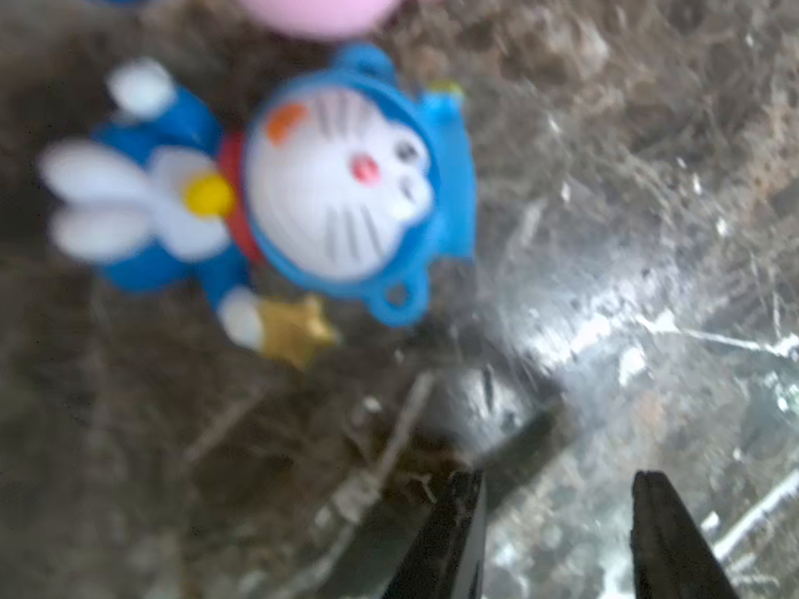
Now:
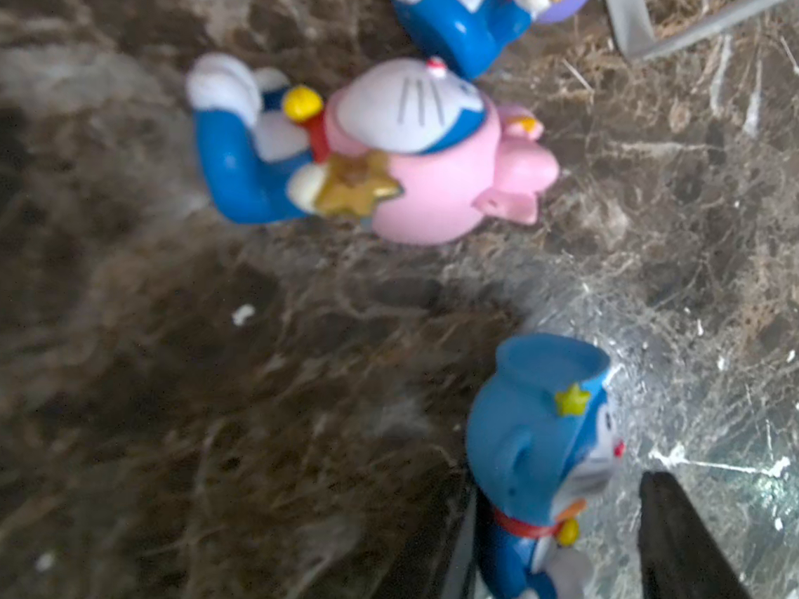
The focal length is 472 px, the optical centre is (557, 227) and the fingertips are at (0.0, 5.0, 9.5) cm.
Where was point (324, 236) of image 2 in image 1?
[214, 33]
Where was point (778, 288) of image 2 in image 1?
[797, 147]
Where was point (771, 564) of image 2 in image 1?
[771, 444]
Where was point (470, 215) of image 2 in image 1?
out of view
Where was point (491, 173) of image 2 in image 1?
out of view
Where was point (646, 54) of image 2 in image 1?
out of view
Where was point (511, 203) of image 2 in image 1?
out of view
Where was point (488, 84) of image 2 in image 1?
out of view
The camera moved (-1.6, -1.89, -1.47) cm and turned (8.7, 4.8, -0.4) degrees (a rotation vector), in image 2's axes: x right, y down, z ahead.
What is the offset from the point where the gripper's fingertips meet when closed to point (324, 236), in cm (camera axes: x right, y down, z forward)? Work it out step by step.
Match in image 1: (214, 33)
Lens distortion: small
With the camera's turn undone = (214, 33) rotated by (-8.7, -4.8, 0.4) degrees = (171, 100)
Parallax in x = 171 - 324 = -153 px
Pixels from centre = 171 - 557 = -386 px
Depth = (focal length · move right - pixels from centre · move ahead) / parallax = (472 · (-1.6) - (-386) · (-1.47)) / (-153) = (-755.2 - 567.42) / (-153) = -1322.62 / (-153) = 8.6 cm
Right of the camera = (x - centre x) · depth / focal length = (324 - 557) · 8.6 / 472 = -4.2 cm
Down from the camera = (y - centre y) · depth / focal length = (236 - 227) · 8.6 / 472 = 0.2 cm
Offset = (right, down, depth) - fingertips = (-4.2, 0.2, 8.6) - (0.0, 5.0, 9.5) = (-4.2, -4.8, -0.9) cm
Would the fingertips close on that exact spot? no
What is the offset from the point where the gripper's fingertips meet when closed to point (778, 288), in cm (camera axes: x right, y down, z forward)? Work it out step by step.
Match in image 1: (797, 147)
Lens distortion: small, but non-square pixels can throw off triangulation
Estimated depth ≈ 15.5 cm
Right of the camera = (x - centre x) · depth / focal length = (778 - 557) · 15.5 / 472 = 7.3 cm
Down from the camera = (y - centre y) · depth / focal length = (288 - 227) · 15.5 / 472 = 2.0 cm
Offset = (right, down, depth) - fingertips = (7.3, 2.0, 15.5) - (0.0, 5.0, 9.5) = (7.3, -3.0, 6.0) cm
Would the fingertips close on that exact spot? no
